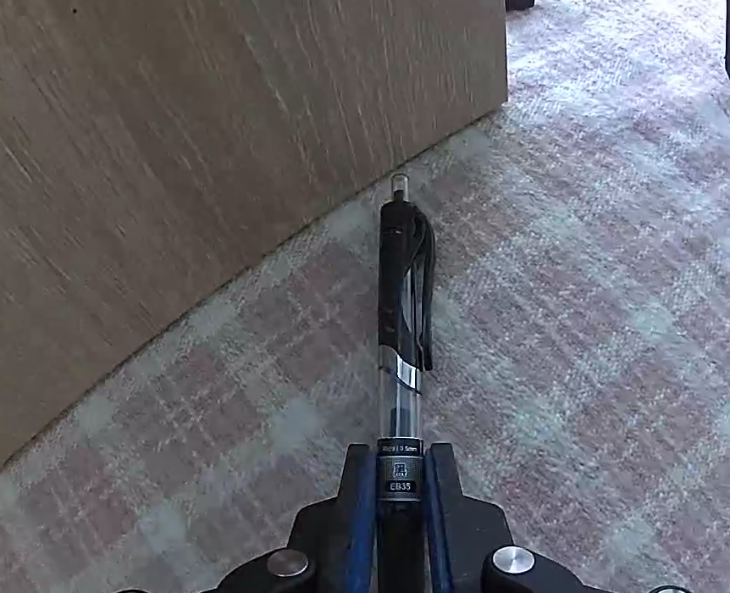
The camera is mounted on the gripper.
Operator: If I'm looking through this camera, how far away is the wooden board located at <71, 46>? (in millimetres) Reply in plain English.
Robot: The distance between the camera and the wooden board located at <71, 46> comes out to 80 mm.
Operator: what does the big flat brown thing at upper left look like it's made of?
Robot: Wood or wood-look laminate
Operator: Estimate the camera's range to pixel <229, 526>. (in millimetres) Reply in plain English.
Robot: Pixel <229, 526> appears at a camera distance of 123 mm.
Operator: For this image, determine the depth of the black retractable pen located at <401, 342>. (in millimetres) Reply in plain English.
Robot: The black retractable pen located at <401, 342> is at a depth of 130 mm.
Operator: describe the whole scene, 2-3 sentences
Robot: Two dark gripper jaws with blue inner faces hold a black and clear pen upright in the frame, with its clip on the right side. Behind it is a soft-looking plaid surface in pink and whitish tones, brighter toward the top right. A brown wood-grain panel fills the upper left, and bits of dark objects show at the top and right edges.
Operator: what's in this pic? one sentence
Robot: A gripper is holding a black and clear retractable pen above a pink and white plaid fabric surface, next to a brown wood-grain panel.
Operator: Which is at less depth: pixel <174, 468> or pixel <35, 102>? Reply in plain English.
Robot: Weighing pixel <174, 468> against pixel <35, 102> for camera distance, the nearer is pixel <35, 102>.
